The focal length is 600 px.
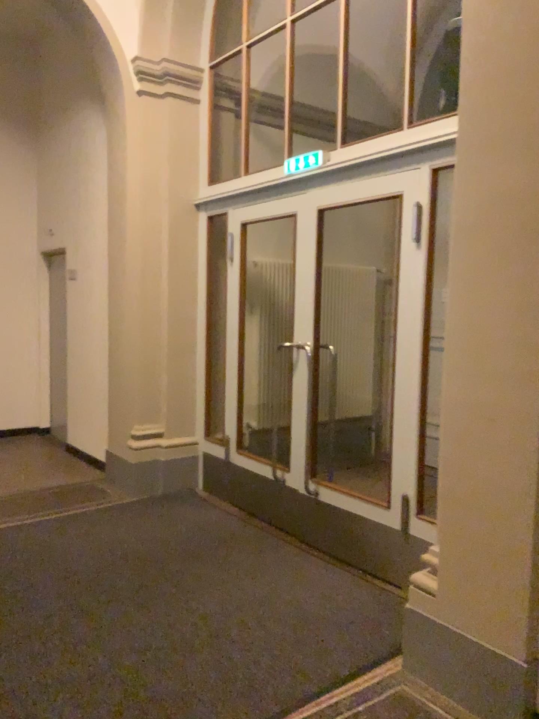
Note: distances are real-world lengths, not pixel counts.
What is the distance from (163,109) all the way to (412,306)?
265 cm

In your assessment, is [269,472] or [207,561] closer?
[207,561]

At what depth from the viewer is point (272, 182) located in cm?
392

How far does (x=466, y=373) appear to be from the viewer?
2.19 metres

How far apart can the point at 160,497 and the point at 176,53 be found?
335cm

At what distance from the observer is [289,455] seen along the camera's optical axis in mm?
3896

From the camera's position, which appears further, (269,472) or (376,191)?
(269,472)

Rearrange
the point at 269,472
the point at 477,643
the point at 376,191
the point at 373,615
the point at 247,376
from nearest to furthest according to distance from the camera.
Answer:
the point at 477,643 → the point at 373,615 → the point at 376,191 → the point at 269,472 → the point at 247,376

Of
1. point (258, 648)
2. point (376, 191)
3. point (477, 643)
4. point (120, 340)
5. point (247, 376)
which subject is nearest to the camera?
point (477, 643)

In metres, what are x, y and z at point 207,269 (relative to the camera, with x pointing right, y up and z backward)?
(-0.47, 0.64, -4.72)

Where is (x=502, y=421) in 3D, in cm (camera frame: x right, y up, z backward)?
(81, -24, -208)

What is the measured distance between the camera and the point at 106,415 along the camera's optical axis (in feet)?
15.9

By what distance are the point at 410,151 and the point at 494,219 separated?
1.15 metres

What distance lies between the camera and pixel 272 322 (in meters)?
4.24

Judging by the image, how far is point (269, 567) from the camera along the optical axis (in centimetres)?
340

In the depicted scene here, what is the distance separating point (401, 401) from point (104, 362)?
264cm

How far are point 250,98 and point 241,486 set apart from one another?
274 centimetres

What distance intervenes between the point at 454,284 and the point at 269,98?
240 centimetres

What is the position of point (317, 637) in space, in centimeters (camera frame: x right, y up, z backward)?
(22, -127, -268)

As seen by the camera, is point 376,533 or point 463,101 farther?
point 376,533

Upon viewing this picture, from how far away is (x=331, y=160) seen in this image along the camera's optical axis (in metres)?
3.47

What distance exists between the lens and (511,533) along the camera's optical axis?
2072 millimetres

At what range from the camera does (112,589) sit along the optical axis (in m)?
3.07
